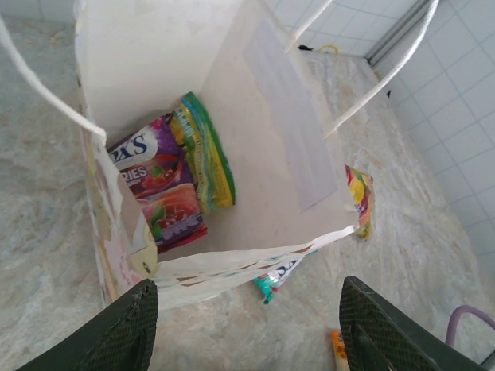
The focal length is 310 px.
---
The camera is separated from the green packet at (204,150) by 12.9 inches.
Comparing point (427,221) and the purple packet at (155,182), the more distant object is point (427,221).
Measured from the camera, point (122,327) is 2.7 inches away.
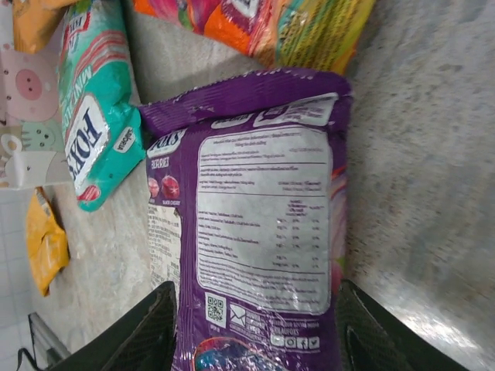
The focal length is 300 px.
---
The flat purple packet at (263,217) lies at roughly 3.9 inches from the camera.
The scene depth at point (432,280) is 3.7 inches.
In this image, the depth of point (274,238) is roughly 3.8 inches.
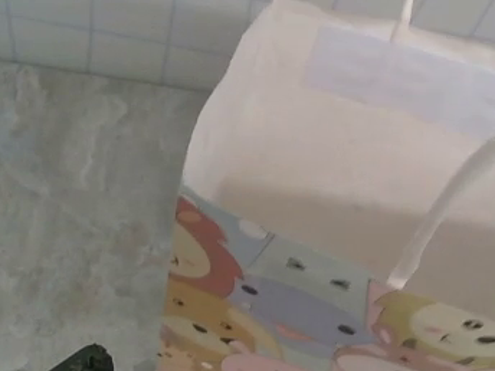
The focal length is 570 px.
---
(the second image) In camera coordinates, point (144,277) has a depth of 9.6 inches.
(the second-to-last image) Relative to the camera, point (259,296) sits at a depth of 4.0 inches.
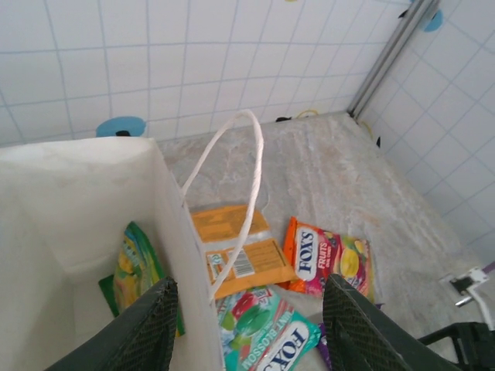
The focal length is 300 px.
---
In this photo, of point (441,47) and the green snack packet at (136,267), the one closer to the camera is the green snack packet at (136,267).
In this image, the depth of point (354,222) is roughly 23.7 inches.
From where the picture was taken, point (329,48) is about 25.9 inches away.
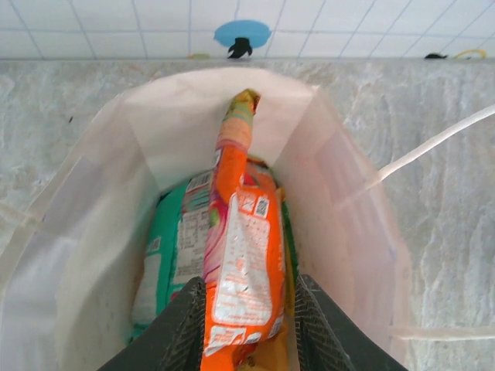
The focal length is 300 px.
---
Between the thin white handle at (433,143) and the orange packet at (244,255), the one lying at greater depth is the thin white handle.
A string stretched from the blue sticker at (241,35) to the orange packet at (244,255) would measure 15.7 inches.
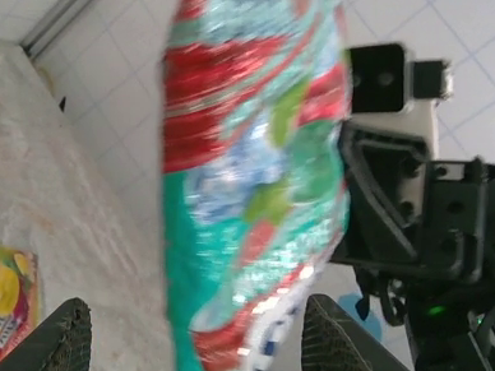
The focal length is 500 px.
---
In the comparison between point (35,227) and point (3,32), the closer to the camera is point (35,227).
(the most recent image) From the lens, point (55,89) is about 33.4 inches away.
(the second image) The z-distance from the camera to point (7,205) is 27.8 inches.
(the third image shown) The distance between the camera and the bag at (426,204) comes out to 13.0 inches.
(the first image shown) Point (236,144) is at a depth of 12.1 inches.
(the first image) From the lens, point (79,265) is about 13.4 inches away.
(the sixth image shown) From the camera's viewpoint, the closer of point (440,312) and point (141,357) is point (440,312).
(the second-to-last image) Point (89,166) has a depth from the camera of 6.3 inches.
